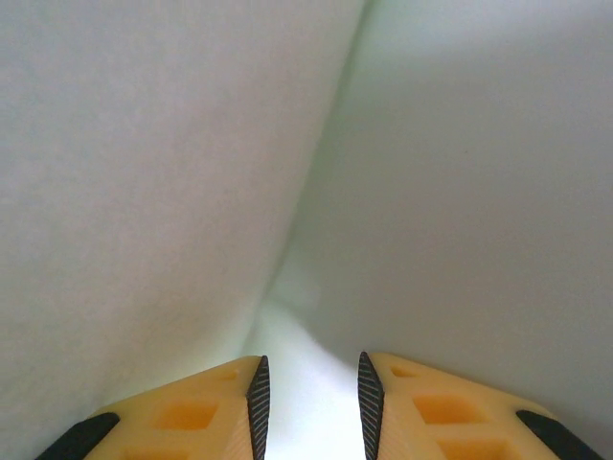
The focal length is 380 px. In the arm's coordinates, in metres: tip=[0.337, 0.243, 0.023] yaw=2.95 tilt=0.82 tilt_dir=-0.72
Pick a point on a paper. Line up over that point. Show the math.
Paper: pixel (460, 192)
Going straight down, the gripper lands at: (326, 367)
Offset right in the image ≈ 0.033 m
Offset up in the image ≈ 0.043 m
Image right, in the arm's axes = (cos(yaw), sin(yaw)) = (cos(2.95), sin(2.95)) = (-0.982, 0.190)
Image up, in the arm's axes = (-sin(yaw), cos(yaw)) = (-0.190, -0.982)
Move = offset right · image right + offset up · image up = 0.033 · (-0.982, 0.190) + 0.043 · (-0.190, -0.982) = (-0.041, -0.036) m
Target = tip + move = (0.337, 0.243) + (-0.041, -0.036) = (0.296, 0.207) m
Distance to move = √((-0.041)² + (-0.036)²) = 0.055 m
Already lined up (within 0.02 m)? 0.055 ≥ 0.02, so no
